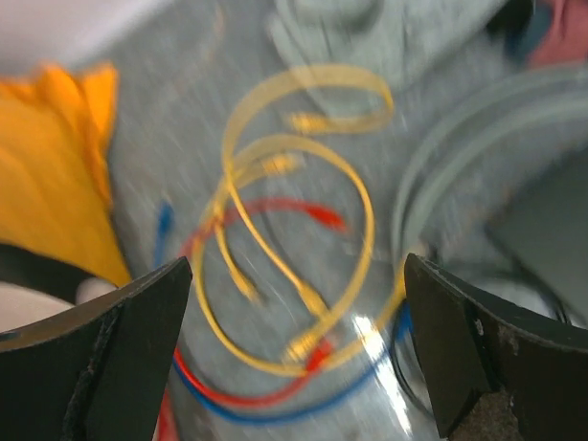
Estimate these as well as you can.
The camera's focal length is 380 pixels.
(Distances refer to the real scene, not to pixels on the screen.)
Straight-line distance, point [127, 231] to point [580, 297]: 42 cm.
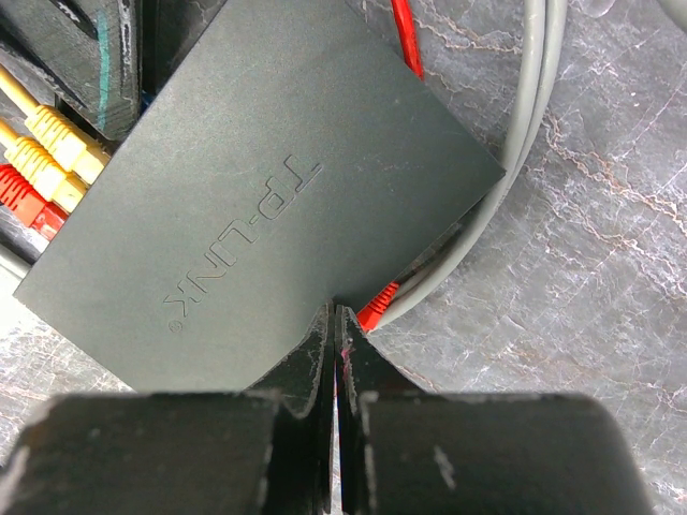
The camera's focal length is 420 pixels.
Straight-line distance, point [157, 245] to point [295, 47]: 8 cm.
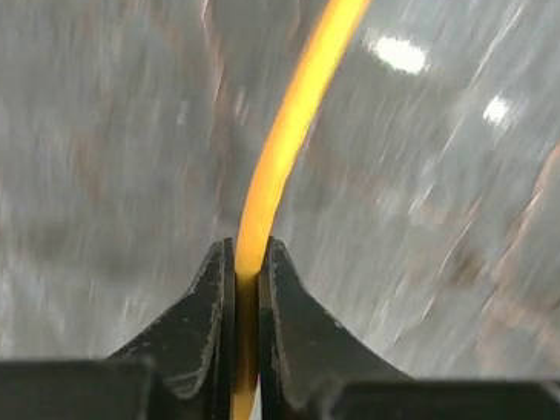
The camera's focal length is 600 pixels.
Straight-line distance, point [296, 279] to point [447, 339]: 8 cm.
